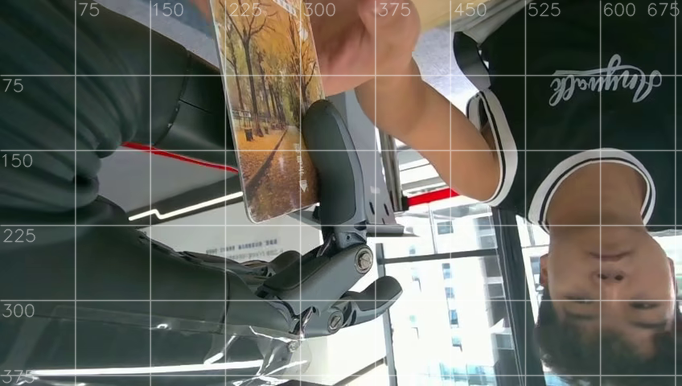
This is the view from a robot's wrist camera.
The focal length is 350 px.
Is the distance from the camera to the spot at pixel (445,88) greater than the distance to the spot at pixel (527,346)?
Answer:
No.
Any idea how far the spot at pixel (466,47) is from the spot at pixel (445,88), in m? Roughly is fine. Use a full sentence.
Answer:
The straight-line distance between the spot at pixel (466,47) and the spot at pixel (445,88) is 2.1 m.
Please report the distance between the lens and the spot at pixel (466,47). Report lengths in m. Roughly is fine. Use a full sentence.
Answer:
The camera sees the spot at pixel (466,47) at a depth of 0.9 m.
